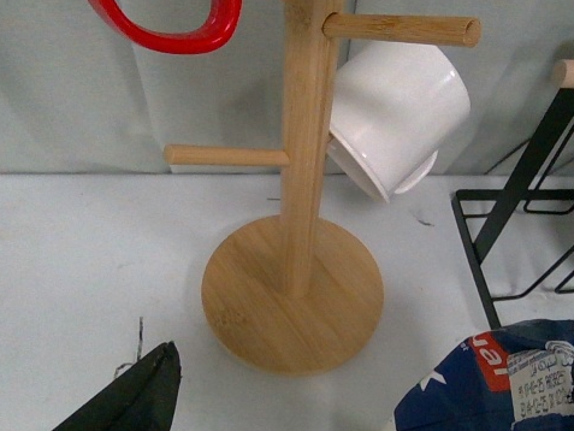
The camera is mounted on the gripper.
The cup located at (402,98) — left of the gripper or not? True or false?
false

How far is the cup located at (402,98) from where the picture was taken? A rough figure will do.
225 millimetres

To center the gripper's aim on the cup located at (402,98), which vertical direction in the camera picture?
up

